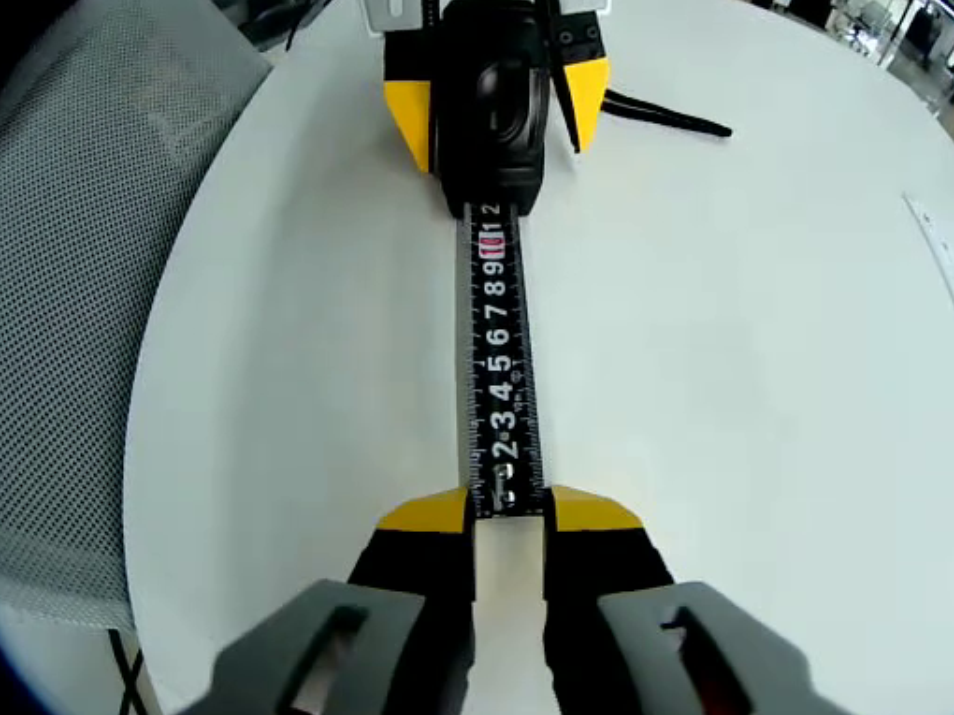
The true width of the black tape measure near 500,386 is 21 millimetres.
The black tape measure near 500,386 has a depth from the camera of 132 millimetres.
